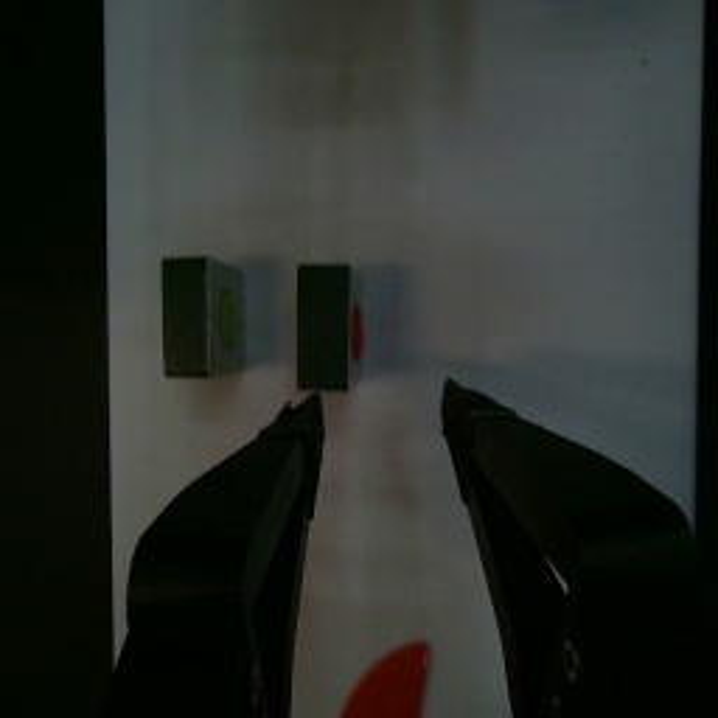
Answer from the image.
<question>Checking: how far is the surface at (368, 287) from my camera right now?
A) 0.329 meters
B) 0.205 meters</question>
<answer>B)</answer>
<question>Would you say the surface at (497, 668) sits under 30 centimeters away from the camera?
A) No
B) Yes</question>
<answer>B)</answer>
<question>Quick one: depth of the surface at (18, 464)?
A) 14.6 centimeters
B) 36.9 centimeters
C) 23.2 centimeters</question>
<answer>C)</answer>
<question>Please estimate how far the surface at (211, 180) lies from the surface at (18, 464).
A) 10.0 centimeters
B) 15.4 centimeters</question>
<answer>B)</answer>
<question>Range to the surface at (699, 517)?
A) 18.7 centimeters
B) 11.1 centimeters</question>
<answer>A)</answer>
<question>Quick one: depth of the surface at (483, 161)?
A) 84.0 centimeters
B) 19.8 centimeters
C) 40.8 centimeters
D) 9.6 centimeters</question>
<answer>B)</answer>
